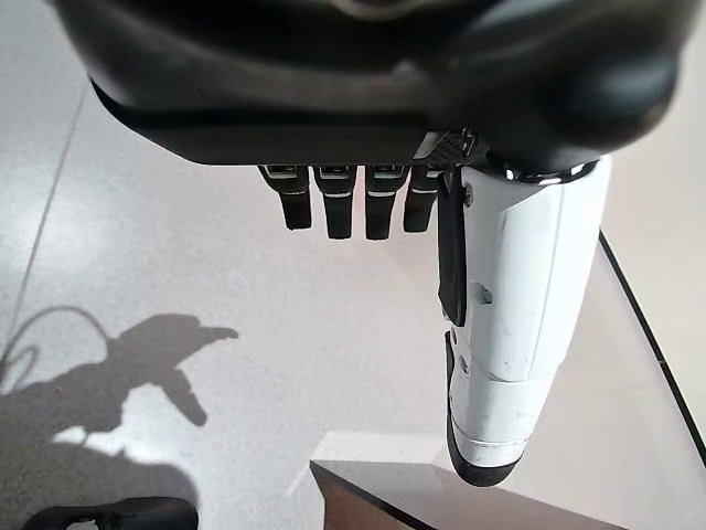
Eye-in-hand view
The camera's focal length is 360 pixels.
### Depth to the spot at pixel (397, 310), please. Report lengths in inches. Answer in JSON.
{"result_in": 32.5}

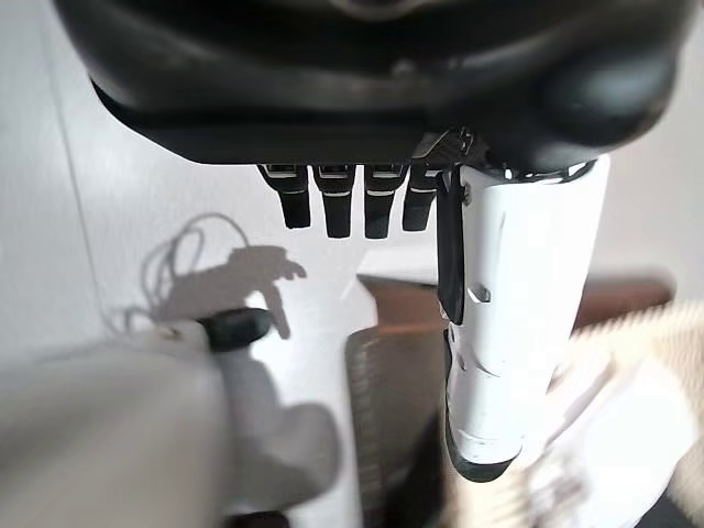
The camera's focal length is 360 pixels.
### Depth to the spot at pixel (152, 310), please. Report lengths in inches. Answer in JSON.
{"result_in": 21.4}

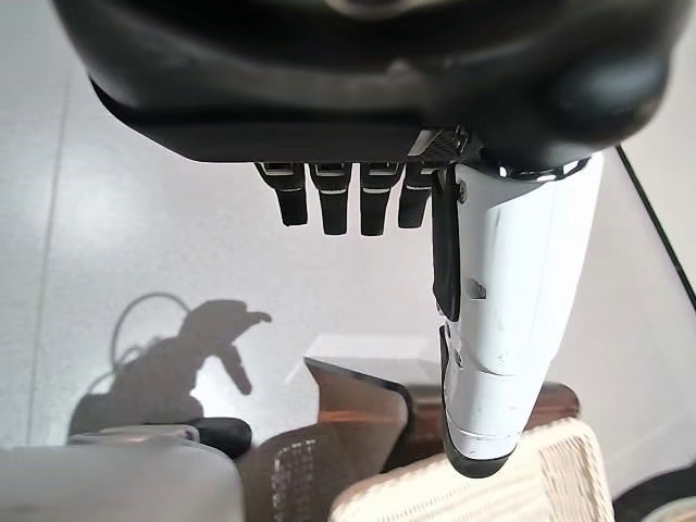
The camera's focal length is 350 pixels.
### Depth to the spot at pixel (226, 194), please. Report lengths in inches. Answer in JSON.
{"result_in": 28.9}

